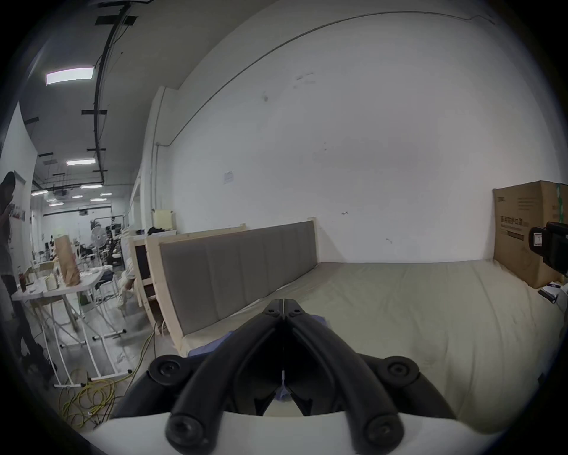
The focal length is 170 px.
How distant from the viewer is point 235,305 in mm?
669

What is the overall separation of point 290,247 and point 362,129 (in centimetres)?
106.3

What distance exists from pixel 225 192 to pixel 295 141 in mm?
1145

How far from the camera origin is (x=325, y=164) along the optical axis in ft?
4.272

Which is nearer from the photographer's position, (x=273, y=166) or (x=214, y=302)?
(x=214, y=302)

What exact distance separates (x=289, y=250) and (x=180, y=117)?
4220 millimetres

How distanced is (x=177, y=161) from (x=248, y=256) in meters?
3.725

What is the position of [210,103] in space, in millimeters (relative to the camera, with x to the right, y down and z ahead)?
(-1328, -2245, 2280)

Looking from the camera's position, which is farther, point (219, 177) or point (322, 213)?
point (219, 177)

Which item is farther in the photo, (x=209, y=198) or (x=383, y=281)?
(x=209, y=198)

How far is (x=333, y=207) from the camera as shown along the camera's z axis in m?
1.309

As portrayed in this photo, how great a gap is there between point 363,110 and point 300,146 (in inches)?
25.85

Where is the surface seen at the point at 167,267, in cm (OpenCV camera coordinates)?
(-39.0, 13.0, 46.3)

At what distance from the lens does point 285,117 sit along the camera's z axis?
146.9 cm

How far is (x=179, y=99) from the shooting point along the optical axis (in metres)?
2.946

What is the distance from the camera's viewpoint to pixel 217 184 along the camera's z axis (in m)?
2.186

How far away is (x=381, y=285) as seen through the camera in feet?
2.445

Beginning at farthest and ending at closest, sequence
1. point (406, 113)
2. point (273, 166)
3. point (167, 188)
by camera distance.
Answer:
point (167, 188) → point (273, 166) → point (406, 113)

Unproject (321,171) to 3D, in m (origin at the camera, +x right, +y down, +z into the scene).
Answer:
(0.309, -0.477, 1.330)

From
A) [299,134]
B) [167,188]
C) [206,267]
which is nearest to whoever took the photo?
[206,267]

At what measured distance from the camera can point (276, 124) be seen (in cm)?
153.5

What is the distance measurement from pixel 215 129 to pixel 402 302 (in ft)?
9.469

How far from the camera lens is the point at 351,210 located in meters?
1.226
